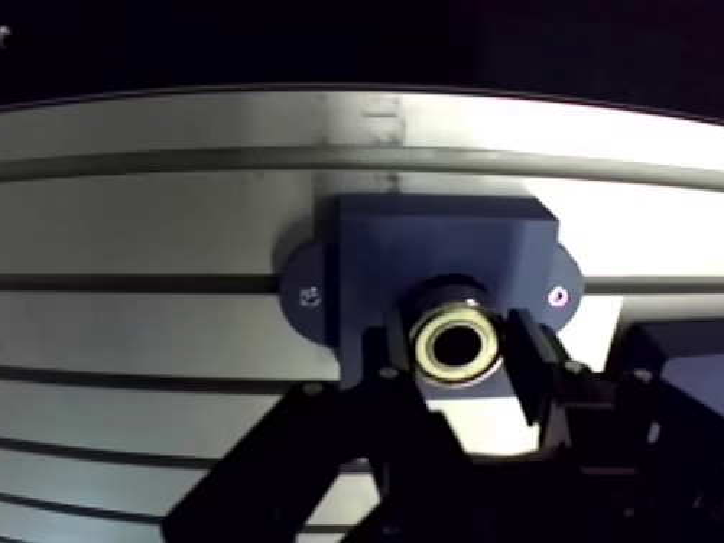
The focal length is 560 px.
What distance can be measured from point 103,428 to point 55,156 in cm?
13.4

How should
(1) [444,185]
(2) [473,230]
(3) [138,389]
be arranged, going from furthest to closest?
(3) [138,389] > (1) [444,185] > (2) [473,230]

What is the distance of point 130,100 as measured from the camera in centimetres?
17.9

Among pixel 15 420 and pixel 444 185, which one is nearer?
pixel 444 185

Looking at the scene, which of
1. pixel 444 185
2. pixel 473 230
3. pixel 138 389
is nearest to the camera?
pixel 473 230

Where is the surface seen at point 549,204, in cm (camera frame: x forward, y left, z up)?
(20.2, -7.1, 2.6)

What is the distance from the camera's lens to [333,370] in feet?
0.76

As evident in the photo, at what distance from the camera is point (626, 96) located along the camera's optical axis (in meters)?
0.19

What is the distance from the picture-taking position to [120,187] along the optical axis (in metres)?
0.19

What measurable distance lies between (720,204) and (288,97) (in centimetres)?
18.5

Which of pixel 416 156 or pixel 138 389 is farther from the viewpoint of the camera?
pixel 138 389

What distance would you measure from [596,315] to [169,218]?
18.0 centimetres

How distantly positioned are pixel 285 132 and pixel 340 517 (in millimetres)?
199

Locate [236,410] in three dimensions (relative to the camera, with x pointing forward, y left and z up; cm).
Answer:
(23.9, 5.6, -6.3)

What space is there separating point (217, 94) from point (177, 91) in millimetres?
16

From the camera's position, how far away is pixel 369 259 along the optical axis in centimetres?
17.9

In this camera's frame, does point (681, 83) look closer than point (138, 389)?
Yes

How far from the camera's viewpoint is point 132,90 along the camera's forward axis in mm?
183

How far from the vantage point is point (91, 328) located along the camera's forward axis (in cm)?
21.8

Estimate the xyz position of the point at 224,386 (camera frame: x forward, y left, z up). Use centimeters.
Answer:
(23.8, 6.1, -5.1)

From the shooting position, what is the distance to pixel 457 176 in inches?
7.72

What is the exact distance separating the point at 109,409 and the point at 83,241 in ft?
0.28

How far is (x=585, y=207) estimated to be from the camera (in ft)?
0.67
